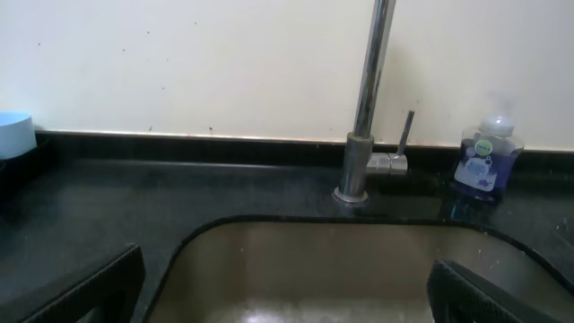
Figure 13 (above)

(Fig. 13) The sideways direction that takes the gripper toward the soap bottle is right.
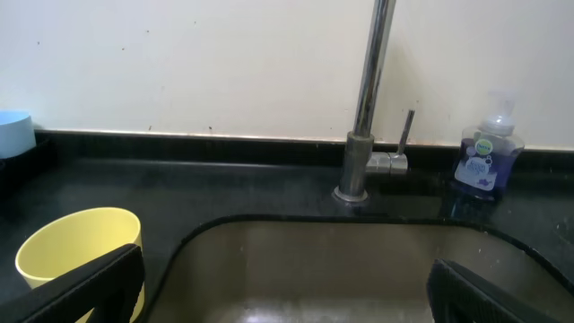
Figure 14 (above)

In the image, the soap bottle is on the right.
